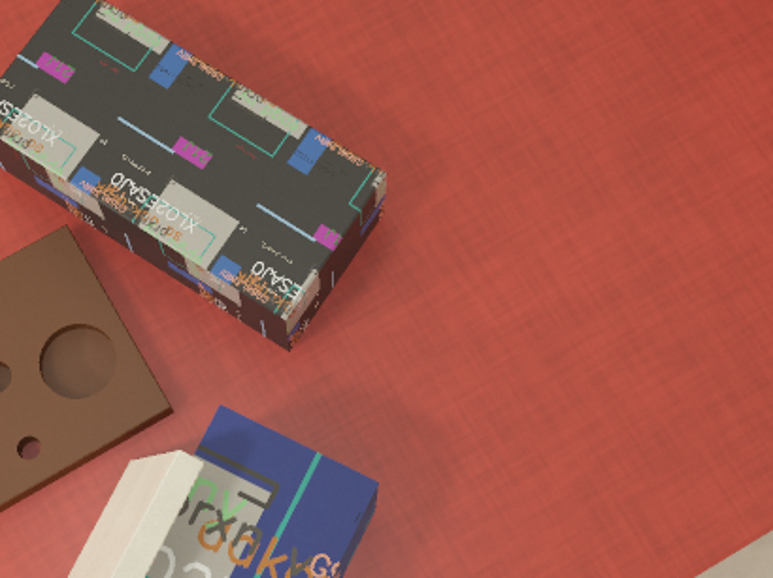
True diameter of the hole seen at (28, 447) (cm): 0.9
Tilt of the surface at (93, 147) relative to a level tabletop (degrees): 0
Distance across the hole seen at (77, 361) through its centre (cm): 2.8
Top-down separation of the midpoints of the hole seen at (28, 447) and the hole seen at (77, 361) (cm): 3.6
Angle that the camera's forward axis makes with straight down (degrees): 16
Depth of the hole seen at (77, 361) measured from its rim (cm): 0.7
